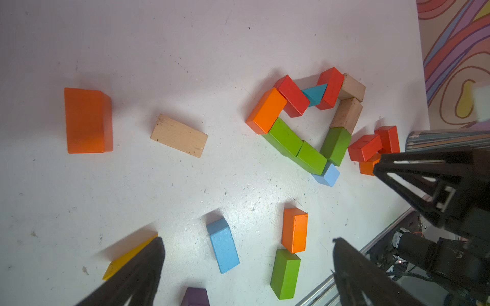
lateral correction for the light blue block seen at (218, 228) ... Left.
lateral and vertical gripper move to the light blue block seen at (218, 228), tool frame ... Left: 3.7 cm, then down: 10.6 cm.
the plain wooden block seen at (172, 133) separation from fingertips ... 15.2 cm.
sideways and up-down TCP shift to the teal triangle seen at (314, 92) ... Right: 11.0 cm, then up: 4.0 cm.
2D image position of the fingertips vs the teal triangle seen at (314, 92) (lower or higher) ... Lower.
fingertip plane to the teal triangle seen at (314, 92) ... 22.4 cm.
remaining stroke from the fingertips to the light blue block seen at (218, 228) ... 10.0 cm.
